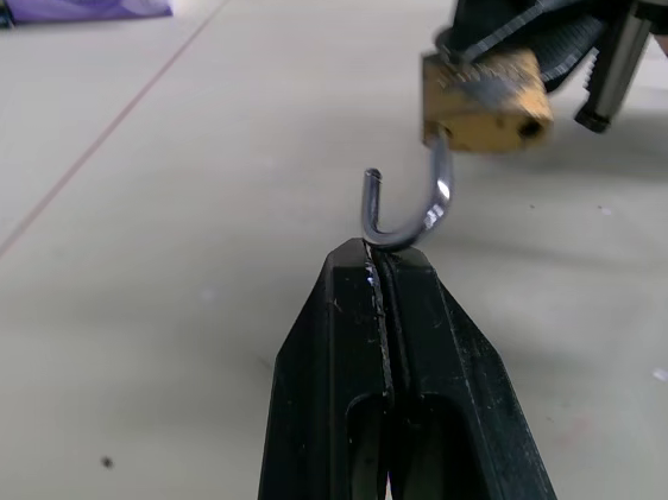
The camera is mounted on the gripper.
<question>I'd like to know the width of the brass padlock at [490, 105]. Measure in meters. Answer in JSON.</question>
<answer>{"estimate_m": 0.024}</answer>
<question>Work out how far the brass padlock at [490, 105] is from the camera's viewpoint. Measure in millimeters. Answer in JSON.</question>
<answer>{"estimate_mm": 90}</answer>
